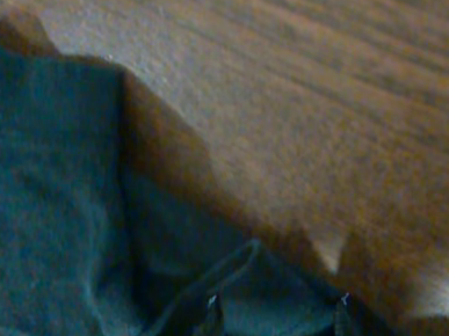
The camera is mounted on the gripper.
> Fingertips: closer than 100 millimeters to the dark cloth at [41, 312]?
yes
